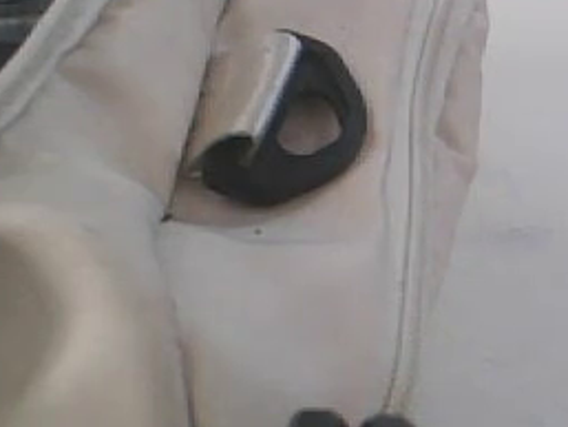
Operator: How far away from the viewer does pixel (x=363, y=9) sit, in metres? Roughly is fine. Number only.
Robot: 0.26
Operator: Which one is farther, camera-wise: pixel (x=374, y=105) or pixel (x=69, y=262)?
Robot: pixel (x=374, y=105)
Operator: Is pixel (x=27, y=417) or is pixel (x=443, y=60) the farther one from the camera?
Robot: pixel (x=443, y=60)
